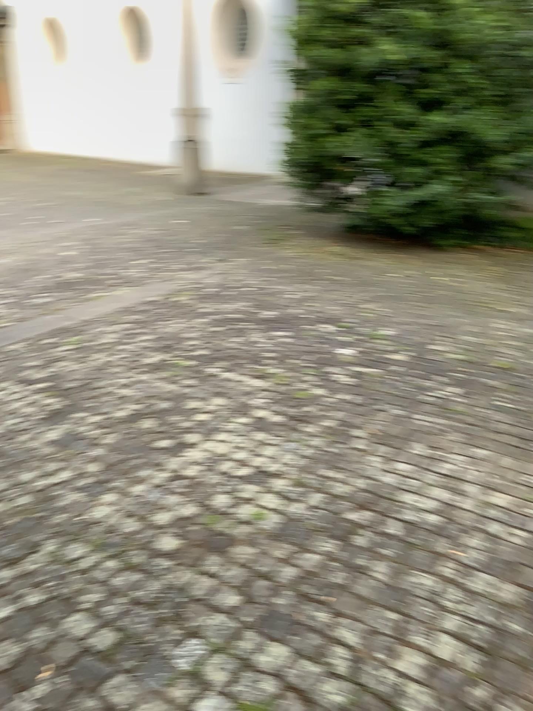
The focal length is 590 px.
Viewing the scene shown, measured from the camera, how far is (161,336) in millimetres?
4223

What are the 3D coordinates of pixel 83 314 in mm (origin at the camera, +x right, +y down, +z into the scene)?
(-1462, -314, 4691)

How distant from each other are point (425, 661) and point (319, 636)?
31 cm

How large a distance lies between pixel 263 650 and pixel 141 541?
0.67 meters

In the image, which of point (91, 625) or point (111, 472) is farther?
point (111, 472)

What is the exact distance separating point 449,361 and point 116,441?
2.14 metres

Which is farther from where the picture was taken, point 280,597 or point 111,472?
point 111,472

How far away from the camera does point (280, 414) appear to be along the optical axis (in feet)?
10.2

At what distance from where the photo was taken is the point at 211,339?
13.7 feet

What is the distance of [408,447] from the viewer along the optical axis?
278 cm

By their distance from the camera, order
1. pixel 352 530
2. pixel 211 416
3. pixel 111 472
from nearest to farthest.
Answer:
pixel 352 530 → pixel 111 472 → pixel 211 416

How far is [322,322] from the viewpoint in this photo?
4.52 m

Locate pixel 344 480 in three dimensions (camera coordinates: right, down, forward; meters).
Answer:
(0.33, 0.54, 2.53)

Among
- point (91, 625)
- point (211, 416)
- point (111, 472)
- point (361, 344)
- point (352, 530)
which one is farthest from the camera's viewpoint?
point (361, 344)

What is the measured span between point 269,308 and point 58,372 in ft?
6.00

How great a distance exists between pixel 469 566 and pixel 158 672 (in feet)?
3.53

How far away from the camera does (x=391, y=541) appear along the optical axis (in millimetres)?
2160

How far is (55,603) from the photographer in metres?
1.91

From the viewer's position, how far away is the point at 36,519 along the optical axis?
2314mm

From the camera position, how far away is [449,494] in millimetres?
2430

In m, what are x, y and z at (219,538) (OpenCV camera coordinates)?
(-0.18, 0.69, 2.19)

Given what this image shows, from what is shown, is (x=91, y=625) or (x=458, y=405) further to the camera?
(x=458, y=405)

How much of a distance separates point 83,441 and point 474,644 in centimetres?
193
